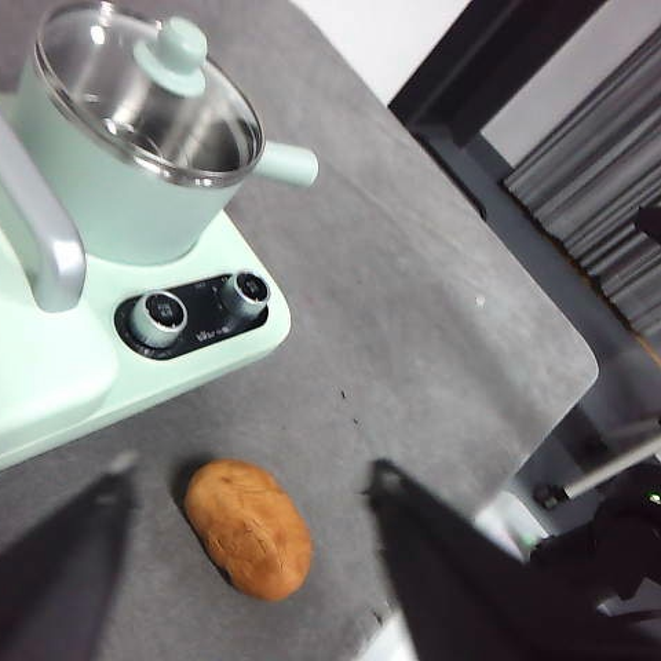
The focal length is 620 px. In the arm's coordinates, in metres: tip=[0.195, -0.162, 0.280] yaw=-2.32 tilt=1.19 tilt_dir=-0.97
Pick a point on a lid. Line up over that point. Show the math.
Lid: pixel (138, 81)
Where the gripper would land: below the picture
Offset right in the picture: about -0.036 m
Offset up in the picture: about 0.316 m
Picture right, in the arm's axes = (cos(yaw), sin(yaw)) = (cos(-2.32), sin(-2.32)) = (-0.681, -0.732)
Picture up, in the arm's axes = (-sin(yaw), cos(yaw)) = (0.732, -0.681)
Move = offset right * picture right + offset up * picture up = -0.036 * (-0.681, -0.732) + 0.316 * (0.732, -0.681) = (0.256, -0.189) m
New position = tip + move = (0.195, -0.162) + (0.256, -0.189) = (0.451, -0.351) m
Distance to move = sqrt(0.256^2 + (-0.189)^2) = 0.318 m
Lined up before the move (within 0.02 m)? 0.318 >= 0.02, so no
